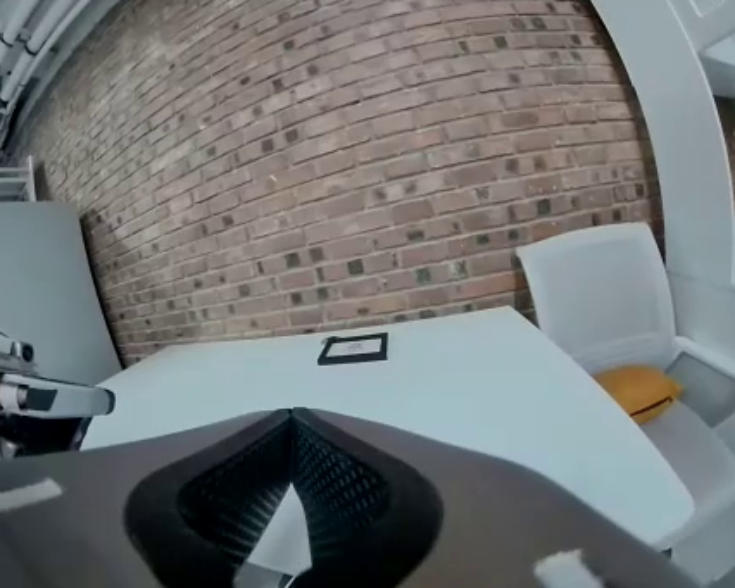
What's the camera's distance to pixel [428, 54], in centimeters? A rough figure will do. 57
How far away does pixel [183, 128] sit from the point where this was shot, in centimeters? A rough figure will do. 65
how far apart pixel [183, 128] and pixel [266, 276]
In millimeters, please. 611
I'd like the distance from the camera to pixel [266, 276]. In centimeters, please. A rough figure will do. 76
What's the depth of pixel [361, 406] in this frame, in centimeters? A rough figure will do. 41
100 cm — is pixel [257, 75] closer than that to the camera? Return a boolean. true
